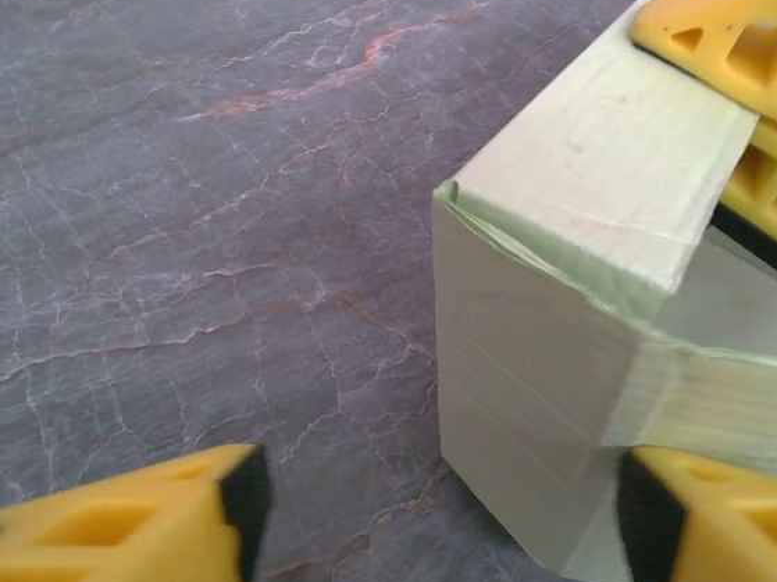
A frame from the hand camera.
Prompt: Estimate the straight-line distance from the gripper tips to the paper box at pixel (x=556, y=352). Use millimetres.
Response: 29 millimetres.

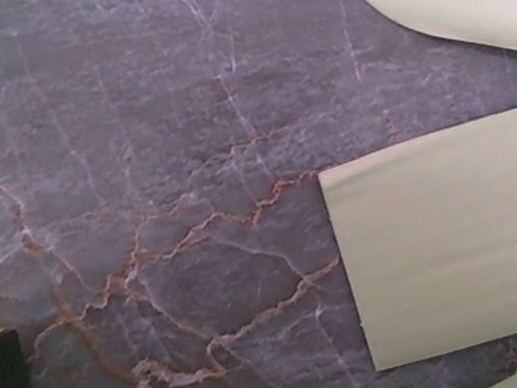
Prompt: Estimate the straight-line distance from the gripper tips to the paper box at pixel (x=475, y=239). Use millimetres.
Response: 33 millimetres.

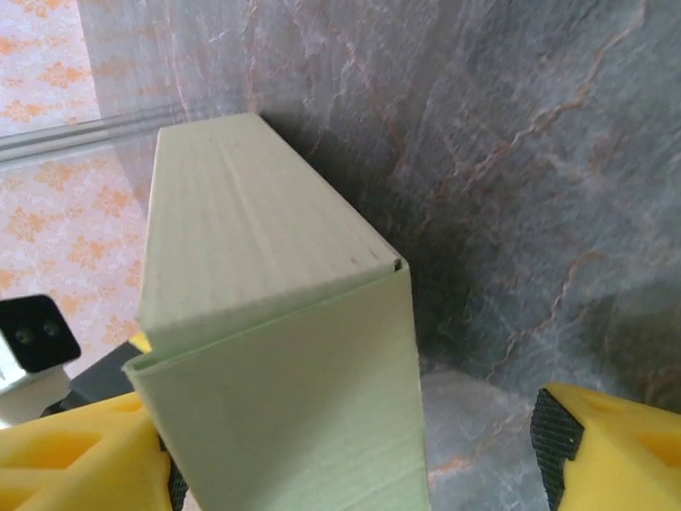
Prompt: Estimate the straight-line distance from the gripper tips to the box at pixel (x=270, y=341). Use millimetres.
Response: 36 millimetres.

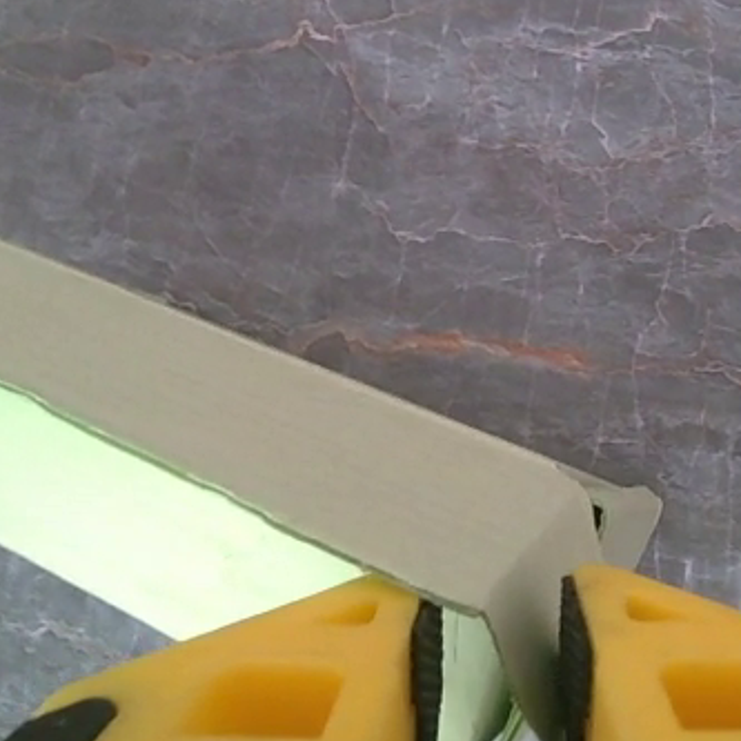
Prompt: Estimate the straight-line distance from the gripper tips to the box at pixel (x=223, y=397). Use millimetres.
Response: 46 millimetres.

